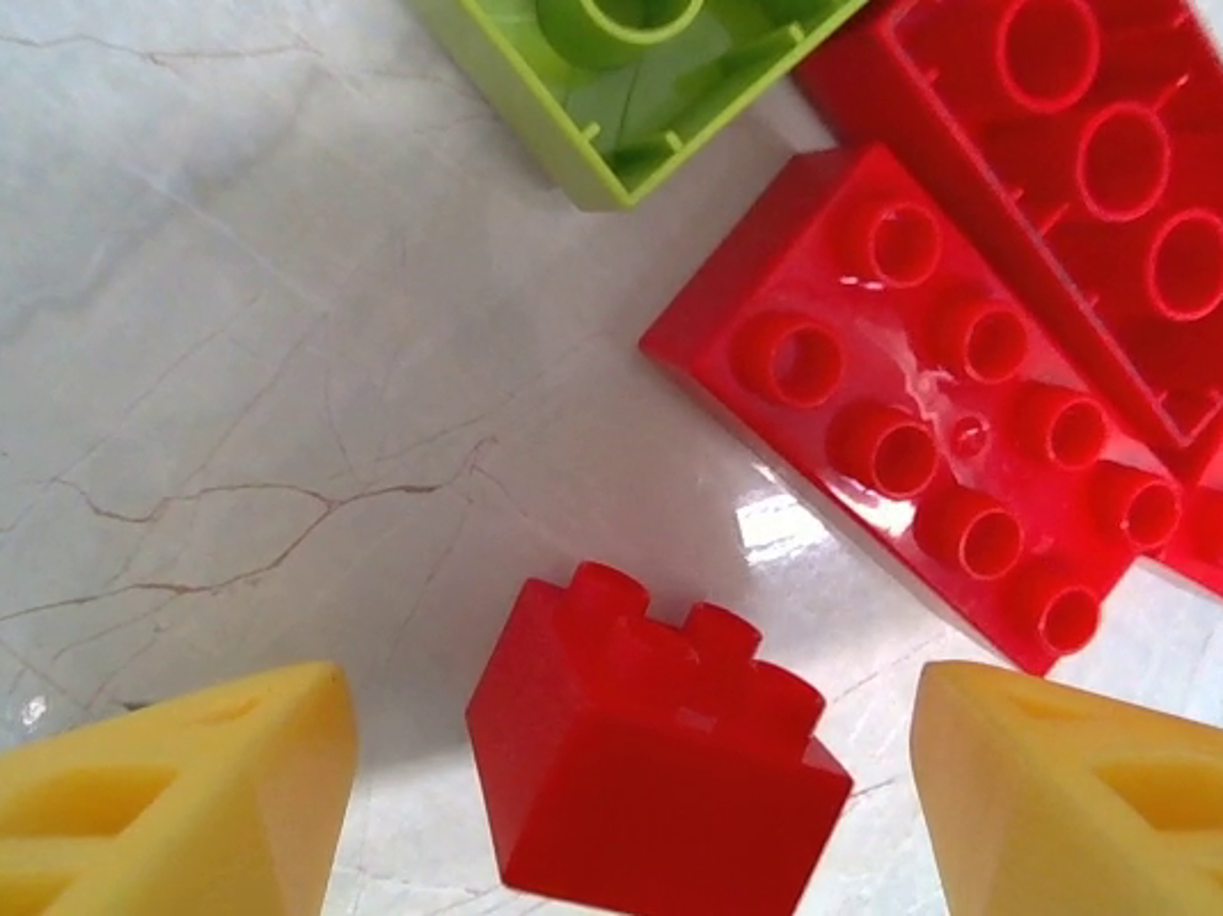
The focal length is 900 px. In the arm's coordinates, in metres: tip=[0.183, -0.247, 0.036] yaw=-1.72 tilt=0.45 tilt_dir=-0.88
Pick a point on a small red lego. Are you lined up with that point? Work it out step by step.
Small red lego: at (656, 772)
Spot straight below the gripper: (633, 709)
Error right in the picture ≈ -0.001 m
Error up in the picture ≈ -0.001 m
Picture right, in the arm's axes = (cos(yaw), sin(yaw)) = (cos(-1.72), sin(-1.72)) = (-0.149, -0.989)
Picture up, in the arm's axes = (-sin(yaw), cos(yaw)) = (0.989, -0.149)
Move = error right × picture right + error up × picture up = -0.001 × (-0.149, -0.989) + (-0.001) × (0.989, -0.149) = (-0.001, 0.001) m
New position = tip + move = (0.183, -0.247) + (-0.001, 0.001) = (0.182, -0.246) m
Length of the move = √((-0.001)² + 0.001²) = 0.001 m
Lined up (within 0.02 m)? 0.001 < 0.02, so yes
